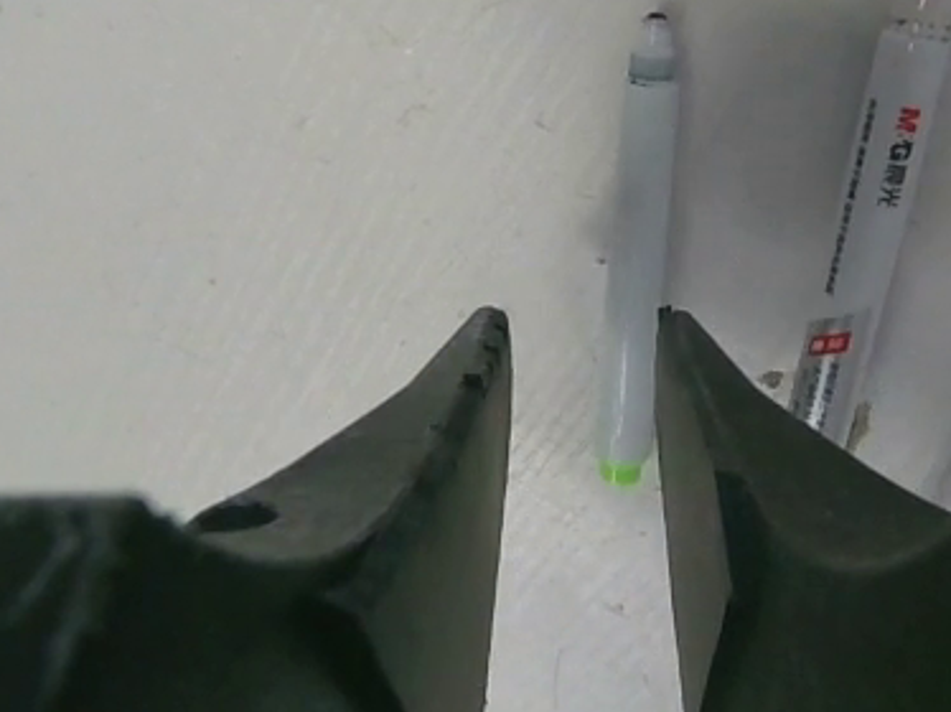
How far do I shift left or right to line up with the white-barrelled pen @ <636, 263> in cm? Close to 0.9 cm to the right.
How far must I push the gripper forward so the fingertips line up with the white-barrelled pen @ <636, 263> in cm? The white-barrelled pen @ <636, 263> is 2.0 cm ahead.
